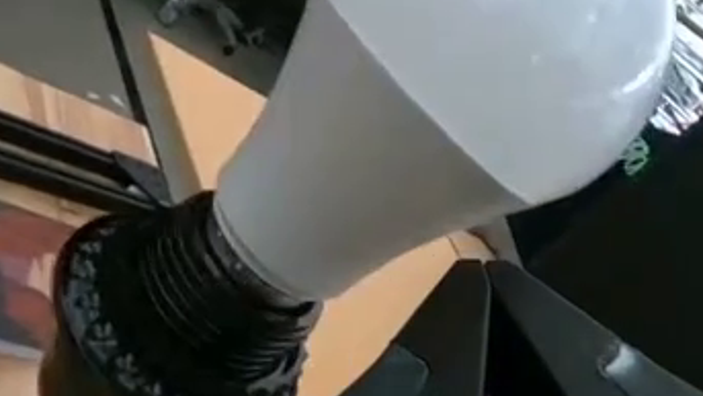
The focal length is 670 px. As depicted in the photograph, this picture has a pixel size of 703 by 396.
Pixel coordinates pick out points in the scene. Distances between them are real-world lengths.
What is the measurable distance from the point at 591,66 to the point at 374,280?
921 millimetres

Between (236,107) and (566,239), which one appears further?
(566,239)

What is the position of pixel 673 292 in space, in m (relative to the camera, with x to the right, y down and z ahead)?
(0.601, 0.176, 1.191)

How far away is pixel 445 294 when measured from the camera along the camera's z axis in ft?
0.290

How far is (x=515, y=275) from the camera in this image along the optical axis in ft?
0.313

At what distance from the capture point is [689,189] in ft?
4.092

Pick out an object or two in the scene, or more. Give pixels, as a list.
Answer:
- black socket [179,319]

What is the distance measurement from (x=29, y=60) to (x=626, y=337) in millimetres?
2126

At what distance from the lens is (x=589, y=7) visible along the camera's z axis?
0.101 m

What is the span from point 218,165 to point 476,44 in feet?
2.725

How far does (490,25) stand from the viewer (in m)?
0.102

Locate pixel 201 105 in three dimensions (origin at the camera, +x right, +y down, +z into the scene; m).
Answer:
(-0.219, -0.138, 1.006)

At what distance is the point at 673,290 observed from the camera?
1.192 m

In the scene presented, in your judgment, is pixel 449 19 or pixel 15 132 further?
pixel 15 132

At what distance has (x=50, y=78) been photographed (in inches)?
94.18

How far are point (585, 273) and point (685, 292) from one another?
209 millimetres

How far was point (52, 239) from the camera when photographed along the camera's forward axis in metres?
0.608
